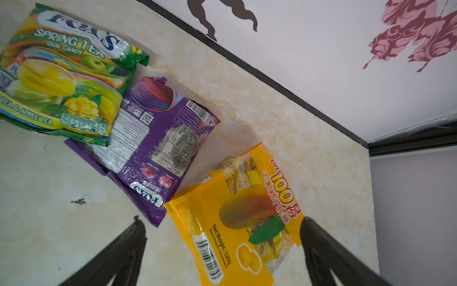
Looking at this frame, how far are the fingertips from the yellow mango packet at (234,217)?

Approximately 4.0 inches.

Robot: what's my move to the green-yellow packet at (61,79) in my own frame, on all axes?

Roughly 6.6 inches to the left, 2.4 inches up and 4.6 inches forward.

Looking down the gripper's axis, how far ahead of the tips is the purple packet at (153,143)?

It's 4.4 inches.

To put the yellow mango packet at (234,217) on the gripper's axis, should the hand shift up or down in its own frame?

In the gripper's frame, the vertical direction toward the yellow mango packet at (234,217) is down.

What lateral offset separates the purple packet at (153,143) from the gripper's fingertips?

3.2 inches to the left.

